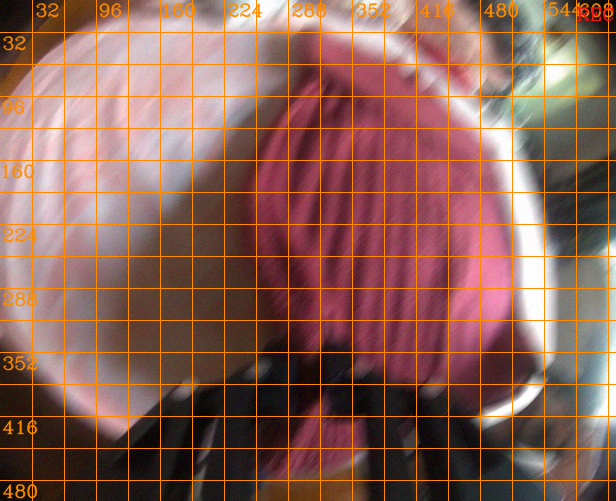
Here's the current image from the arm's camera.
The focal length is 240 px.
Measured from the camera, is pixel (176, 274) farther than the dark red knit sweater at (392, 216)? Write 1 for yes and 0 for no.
0
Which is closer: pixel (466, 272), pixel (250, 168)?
Pixel (250, 168).
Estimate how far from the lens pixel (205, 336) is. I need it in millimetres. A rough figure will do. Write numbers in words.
One hundred fifty millimetres.
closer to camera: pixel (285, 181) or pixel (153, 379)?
Pixel (153, 379).
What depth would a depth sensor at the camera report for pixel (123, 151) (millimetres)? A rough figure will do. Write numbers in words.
One hundred forty-five millimetres.
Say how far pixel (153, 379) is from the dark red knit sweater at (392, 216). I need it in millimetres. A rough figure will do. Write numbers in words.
Two hundred fifty-two millimetres.
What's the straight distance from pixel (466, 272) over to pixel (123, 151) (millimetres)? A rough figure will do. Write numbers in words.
Three hundred ninety-five millimetres.
